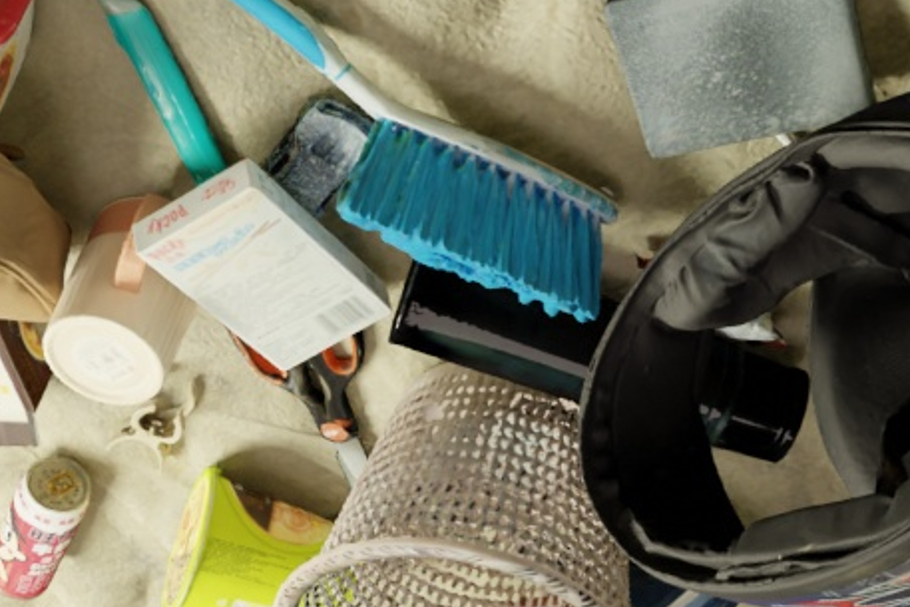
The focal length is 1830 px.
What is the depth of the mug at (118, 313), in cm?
112.4
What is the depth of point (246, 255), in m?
1.078
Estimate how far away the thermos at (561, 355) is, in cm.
109.8
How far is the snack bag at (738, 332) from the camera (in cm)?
106.0
